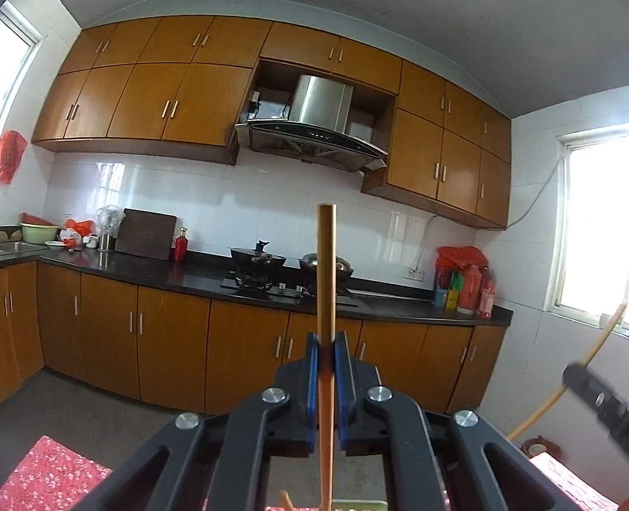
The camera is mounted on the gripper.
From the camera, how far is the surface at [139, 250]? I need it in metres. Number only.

1.554

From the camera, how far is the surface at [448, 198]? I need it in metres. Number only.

1.655

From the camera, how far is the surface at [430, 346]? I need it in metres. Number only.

1.472

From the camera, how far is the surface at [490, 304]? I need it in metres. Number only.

1.632

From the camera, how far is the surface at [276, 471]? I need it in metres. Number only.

1.008

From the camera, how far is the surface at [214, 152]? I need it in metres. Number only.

1.484

